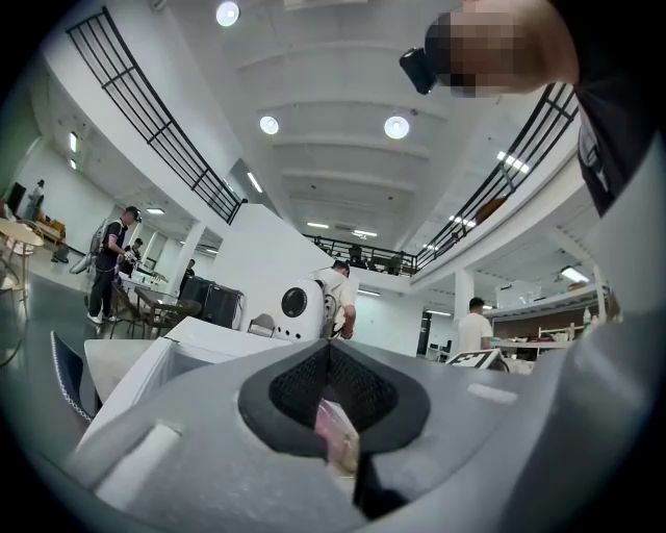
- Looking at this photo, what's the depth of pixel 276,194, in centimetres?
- It's roughly 574.3 cm from the lens.
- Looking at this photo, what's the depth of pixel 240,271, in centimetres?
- It's roughly 348.1 cm from the lens.
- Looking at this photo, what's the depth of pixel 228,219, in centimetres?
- It's roughly 403.7 cm from the lens.
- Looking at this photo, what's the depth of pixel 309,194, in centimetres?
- It's roughly 612.3 cm from the lens.
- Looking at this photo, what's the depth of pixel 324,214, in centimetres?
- It's roughly 706.3 cm from the lens.
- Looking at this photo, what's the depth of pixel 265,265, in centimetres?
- It's roughly 352.2 cm from the lens.
